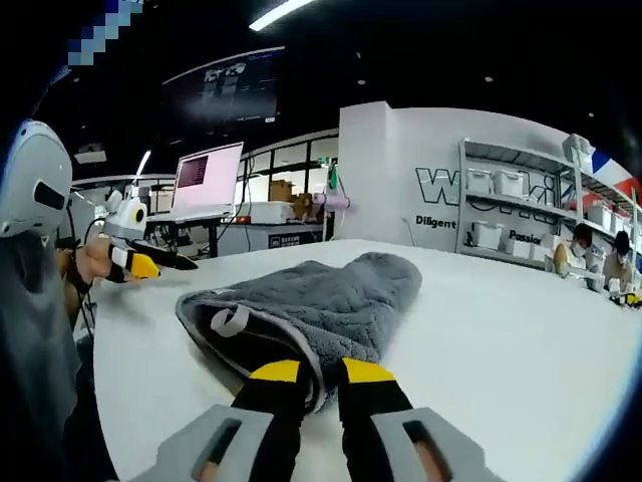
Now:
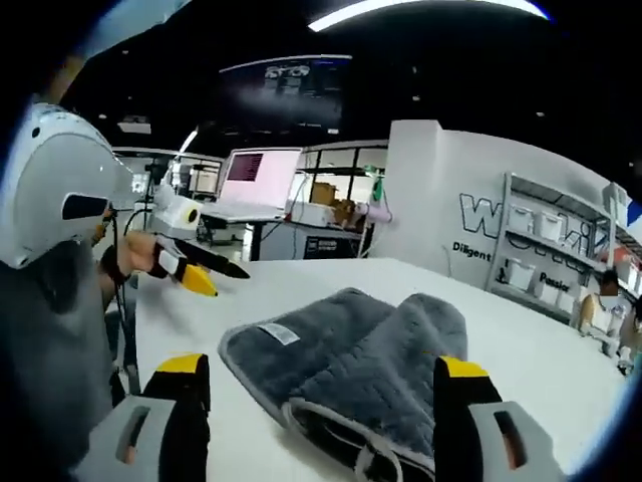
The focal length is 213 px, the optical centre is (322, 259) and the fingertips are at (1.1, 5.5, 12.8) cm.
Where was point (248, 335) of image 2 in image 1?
[201, 296]
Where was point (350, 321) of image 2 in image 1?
[300, 285]
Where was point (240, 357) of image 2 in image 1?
[192, 313]
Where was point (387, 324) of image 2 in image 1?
[331, 277]
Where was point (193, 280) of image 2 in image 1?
[139, 266]
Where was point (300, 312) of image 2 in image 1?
[252, 281]
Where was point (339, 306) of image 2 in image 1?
[291, 273]
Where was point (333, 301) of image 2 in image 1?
[286, 271]
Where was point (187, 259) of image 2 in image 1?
[134, 251]
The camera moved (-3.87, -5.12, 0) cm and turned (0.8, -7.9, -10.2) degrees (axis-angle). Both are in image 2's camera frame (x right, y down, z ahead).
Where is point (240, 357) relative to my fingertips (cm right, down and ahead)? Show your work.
Match in image 1: (192, 313)
Lens distortion: too large to triangulate
Depth by eye ≈ 19.7 cm
Right of the camera ≈ -8.7 cm
Down from the camera ≈ 10.5 cm
Offset = (right, down, depth) - fingertips = (-8.7, 10.5, 19.7) - (1.1, 5.5, 12.8) = (-9.8, 5.0, 6.9) cm
Is that point where the fingertips would close? no
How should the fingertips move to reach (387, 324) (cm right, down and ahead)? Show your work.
Match in image 1: (331, 277)
Lens distortion: too large to triangulate
Depth by eye ≈ 25.9 cm
Right of the camera ≈ 8.5 cm
Down from the camera ≈ 8.5 cm
Offset = (right, down, depth) - fingertips = (8.5, 8.5, 25.9) - (1.1, 5.5, 12.8) = (7.4, 3.0, 13.1) cm
Is that point where the fingertips would close? no
